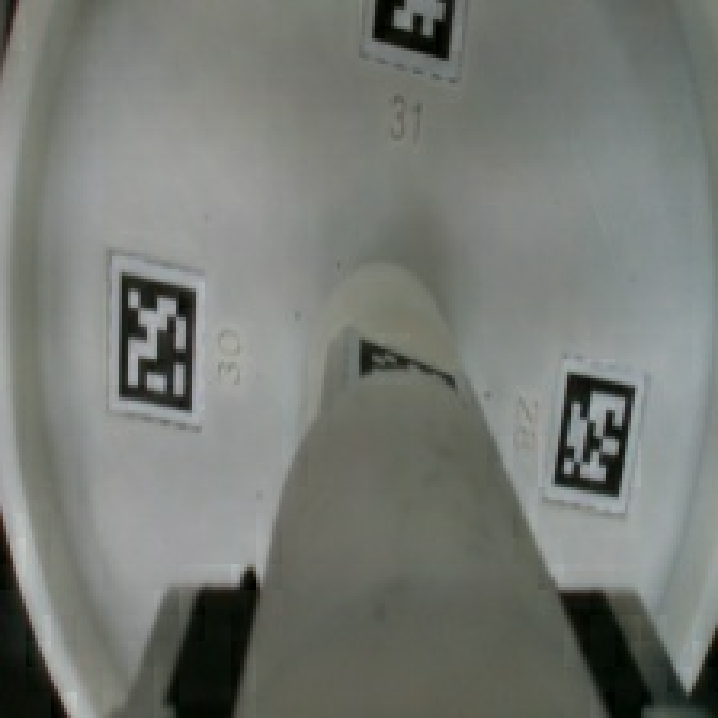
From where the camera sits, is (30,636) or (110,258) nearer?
(110,258)

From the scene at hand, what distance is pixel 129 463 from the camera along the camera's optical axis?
14.5 centimetres

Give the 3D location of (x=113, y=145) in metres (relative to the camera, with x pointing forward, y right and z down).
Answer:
(0.131, -0.064, -0.030)

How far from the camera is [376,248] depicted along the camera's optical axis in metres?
0.137

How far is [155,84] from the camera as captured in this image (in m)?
0.129

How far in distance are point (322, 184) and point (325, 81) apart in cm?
1.5

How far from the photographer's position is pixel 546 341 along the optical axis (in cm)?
14.1

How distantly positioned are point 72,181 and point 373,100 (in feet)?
0.259

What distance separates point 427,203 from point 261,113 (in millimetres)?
45

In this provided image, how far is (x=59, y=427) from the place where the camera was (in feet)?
0.466

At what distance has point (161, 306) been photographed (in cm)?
13.8

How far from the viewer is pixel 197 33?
12.7cm

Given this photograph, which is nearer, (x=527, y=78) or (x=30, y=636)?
(x=527, y=78)

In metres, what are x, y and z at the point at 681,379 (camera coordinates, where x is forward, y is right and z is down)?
(0.142, 0.089, 0.004)

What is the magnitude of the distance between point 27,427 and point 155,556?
0.039 meters

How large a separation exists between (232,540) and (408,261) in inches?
2.71

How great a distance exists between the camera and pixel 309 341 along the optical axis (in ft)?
0.460

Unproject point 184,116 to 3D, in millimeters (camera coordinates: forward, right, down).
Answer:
(130, -46, -34)

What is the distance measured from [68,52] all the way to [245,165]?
45 millimetres

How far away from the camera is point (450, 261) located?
137 millimetres
